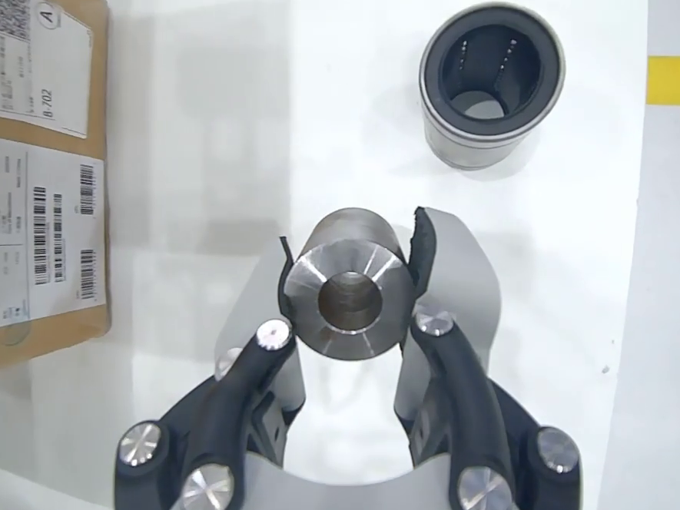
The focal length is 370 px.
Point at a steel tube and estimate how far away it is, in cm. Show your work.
Pixel: (352, 300)
Edges: (290, 302), (406, 268)
Apparent size = √((406 - 290)² + (302 - 268)²) = 121 px
True size ≈ 3.3 cm
Depth = focal length · true size / apparent size = 370 · 3.3 / 121 = 10.1 cm
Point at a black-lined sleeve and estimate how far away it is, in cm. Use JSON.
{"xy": [489, 91], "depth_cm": 18.9}
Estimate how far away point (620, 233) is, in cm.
18.2
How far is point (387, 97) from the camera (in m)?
0.207
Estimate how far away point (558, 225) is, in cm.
18.9
